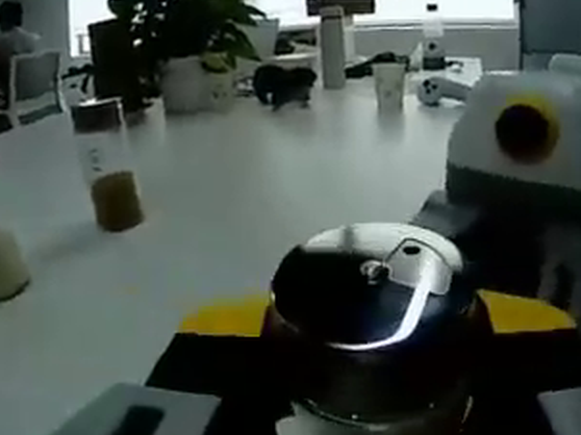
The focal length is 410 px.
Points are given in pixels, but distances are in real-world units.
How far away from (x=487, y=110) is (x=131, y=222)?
1.116 ft

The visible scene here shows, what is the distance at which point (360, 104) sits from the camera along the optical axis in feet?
2.746

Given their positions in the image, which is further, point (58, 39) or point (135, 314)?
point (58, 39)

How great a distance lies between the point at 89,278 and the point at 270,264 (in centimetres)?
15.3

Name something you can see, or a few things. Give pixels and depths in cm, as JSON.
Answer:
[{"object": "seasoning bottle", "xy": [372, 362], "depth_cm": 7.7}]

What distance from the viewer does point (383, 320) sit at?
0.258ft

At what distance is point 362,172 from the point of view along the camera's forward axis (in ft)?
1.524

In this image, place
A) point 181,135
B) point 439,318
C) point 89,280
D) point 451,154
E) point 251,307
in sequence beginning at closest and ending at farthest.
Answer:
point 439,318
point 251,307
point 451,154
point 89,280
point 181,135

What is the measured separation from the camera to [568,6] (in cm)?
133.6

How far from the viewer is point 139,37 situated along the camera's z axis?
85.2 cm

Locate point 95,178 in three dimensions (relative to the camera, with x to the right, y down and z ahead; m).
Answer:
(-0.189, -0.027, 0.357)

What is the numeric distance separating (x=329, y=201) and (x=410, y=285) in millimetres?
325

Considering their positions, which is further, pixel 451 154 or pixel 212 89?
pixel 212 89

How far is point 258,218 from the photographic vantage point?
38.5 centimetres

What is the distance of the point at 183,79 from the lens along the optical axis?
85.0cm

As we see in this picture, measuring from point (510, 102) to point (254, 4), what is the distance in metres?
2.657

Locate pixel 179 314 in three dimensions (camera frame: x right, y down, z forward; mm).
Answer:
(-76, 68, 264)

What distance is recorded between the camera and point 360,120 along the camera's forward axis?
0.705 m
